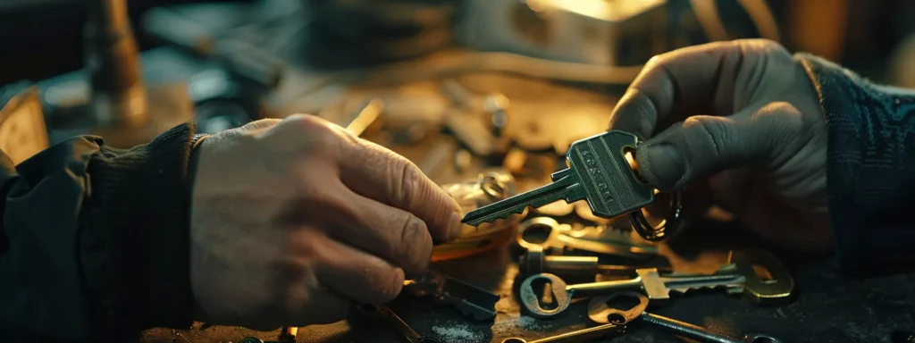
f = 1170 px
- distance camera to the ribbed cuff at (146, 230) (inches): 20.8
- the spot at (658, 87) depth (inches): 25.3
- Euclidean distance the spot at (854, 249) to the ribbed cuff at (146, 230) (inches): 14.1
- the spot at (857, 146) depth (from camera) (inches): 24.0
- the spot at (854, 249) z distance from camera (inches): 24.1
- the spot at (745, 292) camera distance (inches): 24.3
